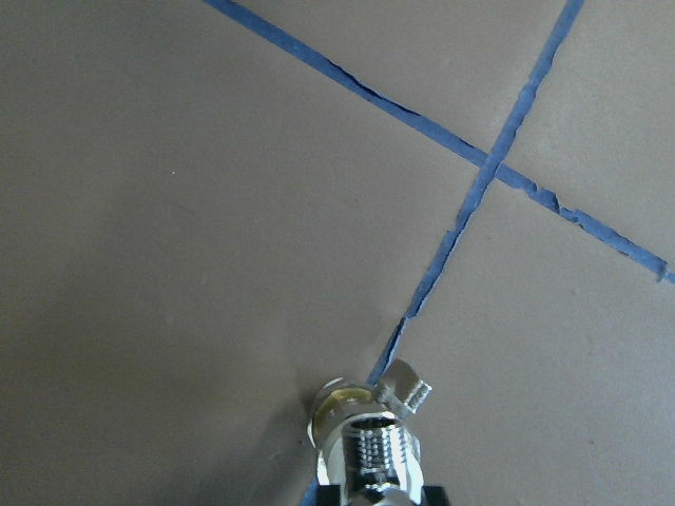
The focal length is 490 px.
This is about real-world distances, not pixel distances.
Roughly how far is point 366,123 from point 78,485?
9.95 inches

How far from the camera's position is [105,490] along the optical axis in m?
0.255

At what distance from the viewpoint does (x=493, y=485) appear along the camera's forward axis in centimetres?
27.8

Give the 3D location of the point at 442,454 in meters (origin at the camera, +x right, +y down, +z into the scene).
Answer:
(0.059, 0.115, 0.276)

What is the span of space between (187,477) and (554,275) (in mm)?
238

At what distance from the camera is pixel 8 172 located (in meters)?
0.264

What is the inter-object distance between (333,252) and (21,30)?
216 mm

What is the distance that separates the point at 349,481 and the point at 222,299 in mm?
128

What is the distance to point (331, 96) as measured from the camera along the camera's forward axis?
290 mm

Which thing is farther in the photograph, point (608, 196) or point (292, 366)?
point (608, 196)

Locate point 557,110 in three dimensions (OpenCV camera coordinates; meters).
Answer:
(0.137, -0.088, 0.305)

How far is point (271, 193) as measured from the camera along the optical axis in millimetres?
280

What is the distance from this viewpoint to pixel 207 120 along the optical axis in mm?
280

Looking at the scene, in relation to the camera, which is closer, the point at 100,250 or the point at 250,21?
the point at 100,250

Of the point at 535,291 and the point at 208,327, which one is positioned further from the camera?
the point at 535,291

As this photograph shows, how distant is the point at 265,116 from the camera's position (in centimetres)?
28.4

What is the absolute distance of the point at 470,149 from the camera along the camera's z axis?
0.972 ft

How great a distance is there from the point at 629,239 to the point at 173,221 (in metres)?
0.274

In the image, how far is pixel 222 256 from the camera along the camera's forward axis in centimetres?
27.3

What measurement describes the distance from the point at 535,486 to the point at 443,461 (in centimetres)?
5.7

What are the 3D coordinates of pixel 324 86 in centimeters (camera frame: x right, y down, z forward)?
(-0.9, -9.8, 29.0)
